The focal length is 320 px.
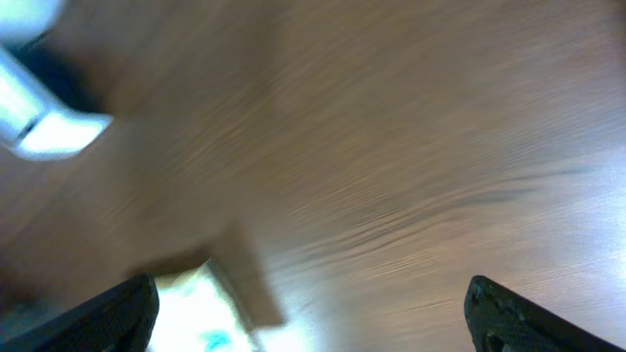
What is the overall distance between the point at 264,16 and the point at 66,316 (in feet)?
0.943

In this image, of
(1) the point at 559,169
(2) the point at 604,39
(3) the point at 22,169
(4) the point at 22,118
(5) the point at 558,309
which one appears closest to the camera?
(2) the point at 604,39

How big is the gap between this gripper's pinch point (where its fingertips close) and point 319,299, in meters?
0.287

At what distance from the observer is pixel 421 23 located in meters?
0.244

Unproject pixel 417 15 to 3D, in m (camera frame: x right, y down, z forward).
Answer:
(0.083, -0.123, 0.244)

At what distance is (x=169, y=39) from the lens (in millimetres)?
341

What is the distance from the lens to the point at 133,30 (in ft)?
1.173

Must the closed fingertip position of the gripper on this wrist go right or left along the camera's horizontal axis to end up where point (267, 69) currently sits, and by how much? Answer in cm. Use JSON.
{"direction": "left", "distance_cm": 4.1}

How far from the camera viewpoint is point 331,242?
13.09 inches

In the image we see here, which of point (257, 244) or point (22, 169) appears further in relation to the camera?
point (22, 169)

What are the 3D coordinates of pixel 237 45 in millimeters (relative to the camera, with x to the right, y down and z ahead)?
(-72, -127, 312)

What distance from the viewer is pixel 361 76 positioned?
27.3cm

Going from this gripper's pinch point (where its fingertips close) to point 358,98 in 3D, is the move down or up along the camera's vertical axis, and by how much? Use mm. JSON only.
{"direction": "up", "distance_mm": 102}

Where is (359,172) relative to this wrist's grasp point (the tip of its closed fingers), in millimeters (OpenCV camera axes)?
(46, -37, 204)

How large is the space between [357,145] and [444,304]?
17.4cm

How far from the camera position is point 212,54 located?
32.6 centimetres

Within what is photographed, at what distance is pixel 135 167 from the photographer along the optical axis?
42.1cm

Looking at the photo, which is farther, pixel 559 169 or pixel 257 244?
pixel 257 244

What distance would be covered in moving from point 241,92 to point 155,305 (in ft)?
0.861

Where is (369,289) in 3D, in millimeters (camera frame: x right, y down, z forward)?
(62, 120, 330)

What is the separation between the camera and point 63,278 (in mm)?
589

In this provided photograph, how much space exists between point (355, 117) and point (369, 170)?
1.97 inches

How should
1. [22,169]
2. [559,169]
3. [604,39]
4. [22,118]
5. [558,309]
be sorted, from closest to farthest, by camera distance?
[604,39], [559,169], [558,309], [22,118], [22,169]

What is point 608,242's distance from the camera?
9.27 inches

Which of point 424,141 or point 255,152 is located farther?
point 255,152

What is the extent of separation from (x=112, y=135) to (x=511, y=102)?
1.486 feet

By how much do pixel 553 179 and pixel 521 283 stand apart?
0.094m
